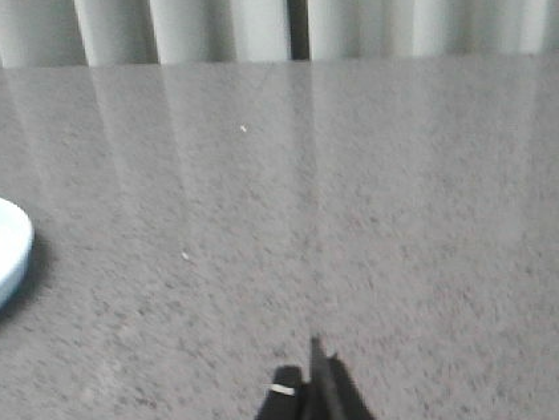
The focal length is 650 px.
> Which object lies further away from the lens, the surface at 400,226 or the surface at 473,68?
1) the surface at 400,226
2) the surface at 473,68
2)
> For the surface at 234,106 and the surface at 5,48, which is farther from the camera?
1) the surface at 234,106
2) the surface at 5,48
2)
> Of the surface at 162,174 and the surface at 271,267, which sits deeper in the scene?
1) the surface at 271,267
2) the surface at 162,174
2)
> How far away from the viewer does the surface at 136,247 sit?
1) 0.401 metres
2) 0.227 metres
3) 0.128 metres
4) 0.709 metres
1)
> How far is the surface at 473,68 to the surface at 162,174?
1) 0.127 metres
2) 0.077 metres
3) 0.344 metres
4) 0.209 metres
3)
> Kindly provide the distance between the surface at 271,267 and the surface at 234,106.
1) 0.276 metres
2) 0.583 metres
1)
> Estimate how far the surface at 400,226 lies from the surface at 136,247 in the physical scene.
1) 0.087 metres
2) 0.161 metres
3) 0.046 metres
2)
